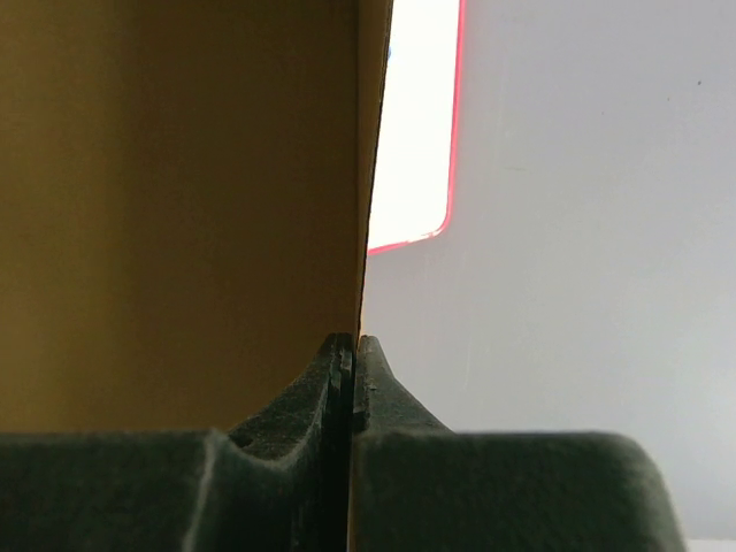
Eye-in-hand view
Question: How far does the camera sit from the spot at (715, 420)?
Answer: 60.8 centimeters

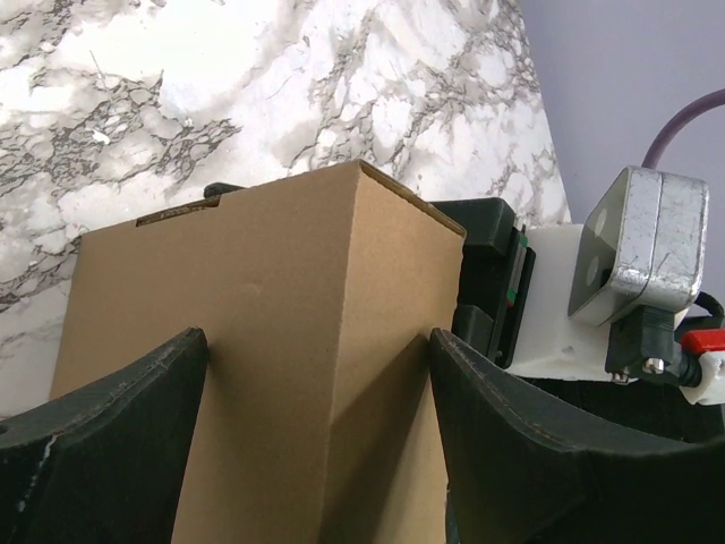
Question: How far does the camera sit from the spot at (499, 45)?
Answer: 63.3 centimeters

